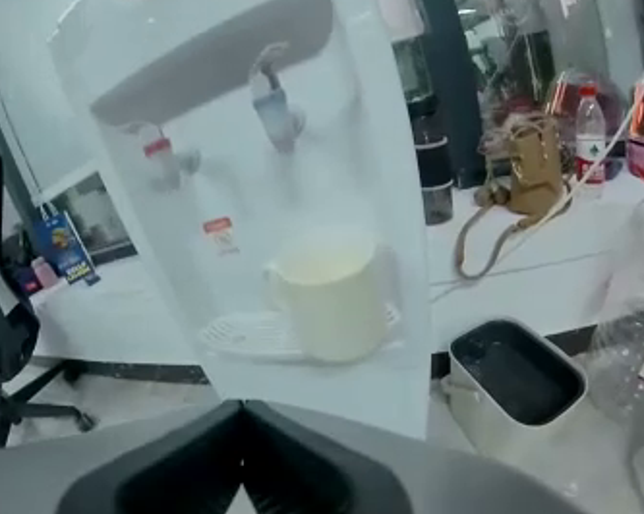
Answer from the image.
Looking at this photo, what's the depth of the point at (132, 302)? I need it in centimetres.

70.7 centimetres

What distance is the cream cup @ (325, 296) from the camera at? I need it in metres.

0.215 metres

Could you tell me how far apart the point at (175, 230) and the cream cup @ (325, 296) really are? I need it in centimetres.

19.3 centimetres

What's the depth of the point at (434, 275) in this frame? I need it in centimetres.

59.7 centimetres

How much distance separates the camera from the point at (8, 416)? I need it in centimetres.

55.8 centimetres

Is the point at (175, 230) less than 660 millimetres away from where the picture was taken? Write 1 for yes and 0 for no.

1

